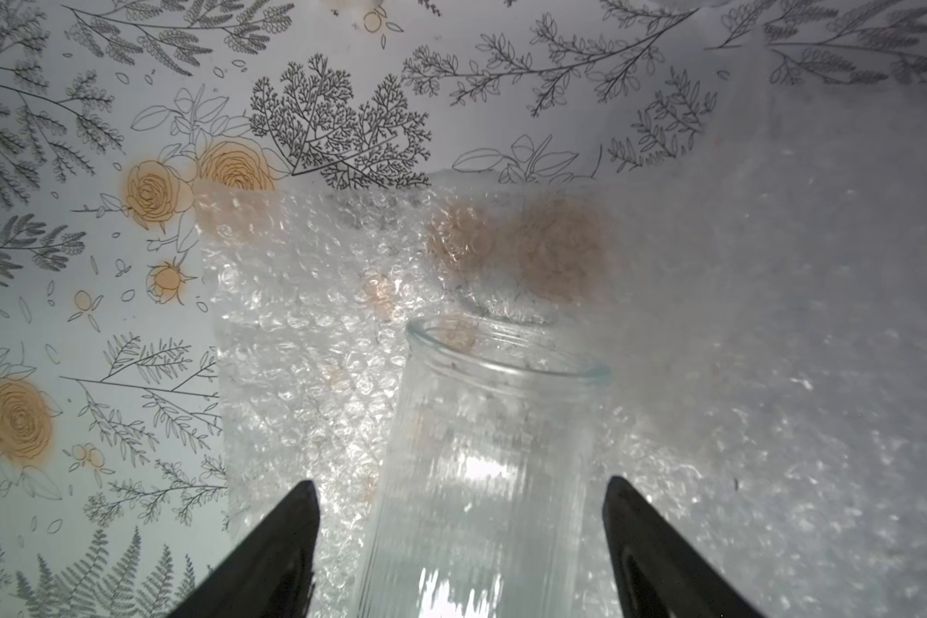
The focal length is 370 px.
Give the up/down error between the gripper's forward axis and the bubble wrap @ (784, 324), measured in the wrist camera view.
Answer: 1.1 cm up
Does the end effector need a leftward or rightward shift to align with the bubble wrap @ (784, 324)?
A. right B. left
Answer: A.
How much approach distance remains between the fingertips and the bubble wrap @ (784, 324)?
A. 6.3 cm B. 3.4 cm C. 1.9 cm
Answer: A.
